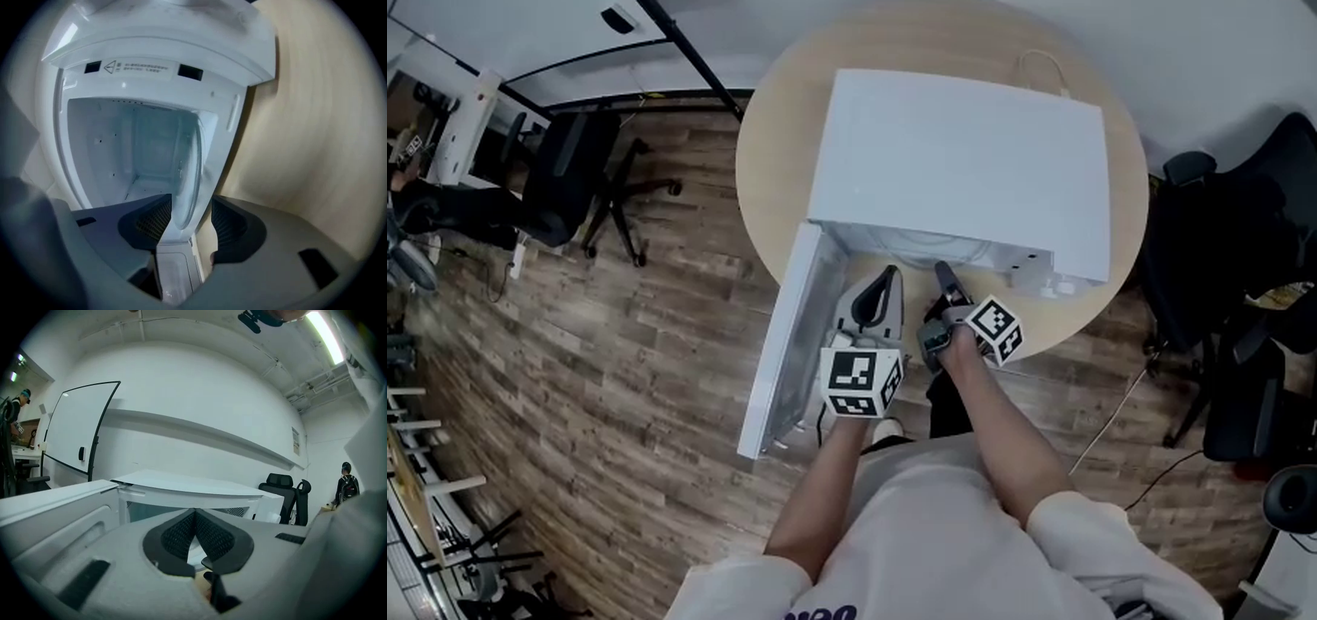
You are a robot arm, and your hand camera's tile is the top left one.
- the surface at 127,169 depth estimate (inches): 11.1
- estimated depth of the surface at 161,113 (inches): 11.4
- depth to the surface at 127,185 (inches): 10.8
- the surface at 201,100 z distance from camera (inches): 3.1
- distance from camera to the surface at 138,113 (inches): 10.7
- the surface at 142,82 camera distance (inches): 2.5
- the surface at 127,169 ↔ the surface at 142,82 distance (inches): 12.4
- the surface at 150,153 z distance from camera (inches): 13.3
